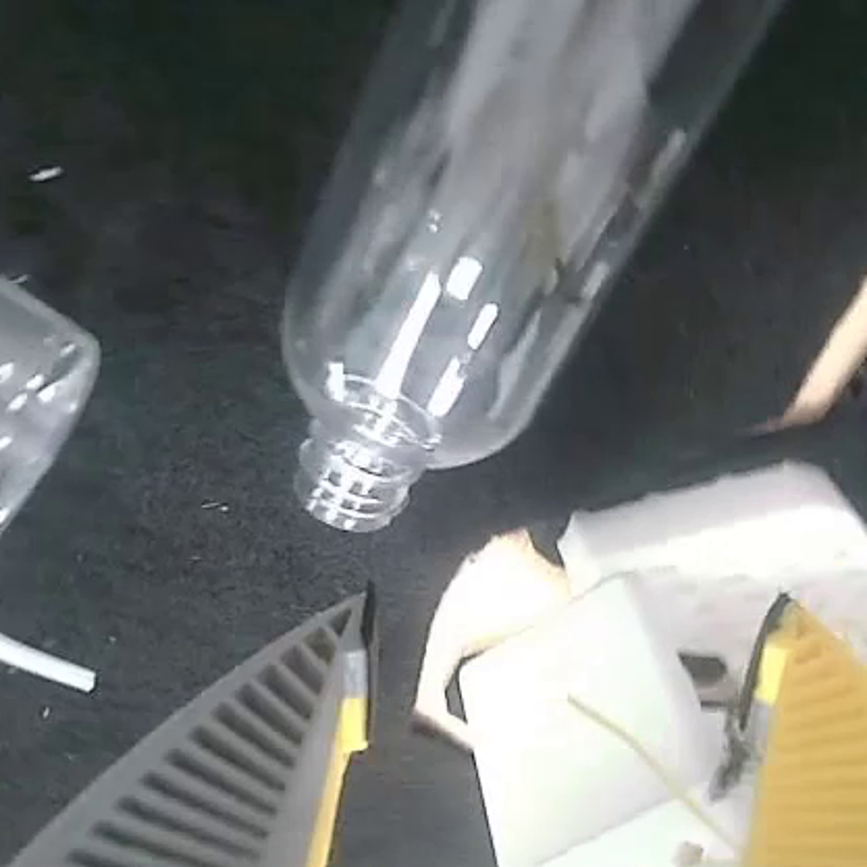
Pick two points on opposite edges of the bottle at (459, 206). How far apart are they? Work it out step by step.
Real span ≈ 5.1 cm
Edge pixels: (346, 139), (603, 293)
Apparent span = √((603 - 346)² + (293 - 139)²) = 300 px
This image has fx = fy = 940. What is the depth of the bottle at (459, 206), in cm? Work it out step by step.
Depth = focal length × real span / apparent span = 940 × 5.1 / 300 = 16.0 cm
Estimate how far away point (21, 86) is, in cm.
13.9
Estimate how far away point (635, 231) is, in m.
0.164
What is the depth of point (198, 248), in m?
0.157
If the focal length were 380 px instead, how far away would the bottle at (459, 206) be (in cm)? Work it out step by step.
Depth = focal length × real span / apparent span = 380 × 5.1 / 300 = 6.5 cm
